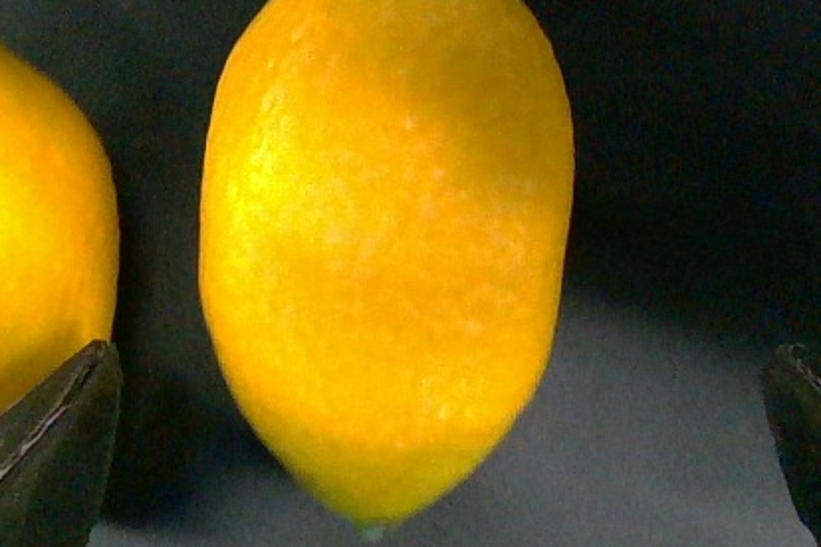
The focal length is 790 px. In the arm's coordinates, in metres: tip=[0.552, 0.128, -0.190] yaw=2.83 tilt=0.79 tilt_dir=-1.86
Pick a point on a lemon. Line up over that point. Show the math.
Lemon: pixel (387, 226)
Going straight down, the gripper lands at: (431, 373)
Gap right in the image: about -0.005 m
Gap up in the image: about 0.016 m
Image right, in the arm's axes = (cos(yaw), sin(yaw)) = (cos(2.83), sin(2.83)) = (-0.952, 0.307)
Image up, in the arm's axes = (-sin(yaw), cos(yaw)) = (-0.307, -0.952)
Move = gap right * image right + gap up * image up = -0.005 * (-0.952, 0.307) + 0.016 * (-0.307, -0.952) = (0.000, -0.017) m
Goal = tip + move = (0.552, 0.128) + (0.000, -0.017) = (0.552, 0.111) m
Distance to move = sqrt(0.000^2 + (-0.017)^2) = 0.017 m
Lined up to begin with (within 0.02 m)? 0.017 < 0.02, so yes
